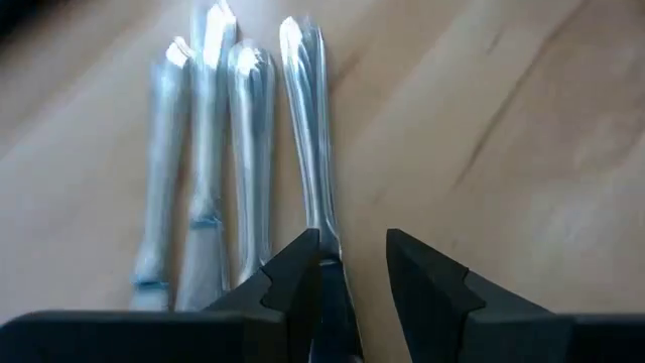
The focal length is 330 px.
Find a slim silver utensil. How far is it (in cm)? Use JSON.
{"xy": [252, 72], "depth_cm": 13.9}
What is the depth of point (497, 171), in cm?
12.1
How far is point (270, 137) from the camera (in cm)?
13.2
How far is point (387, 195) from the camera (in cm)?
12.2
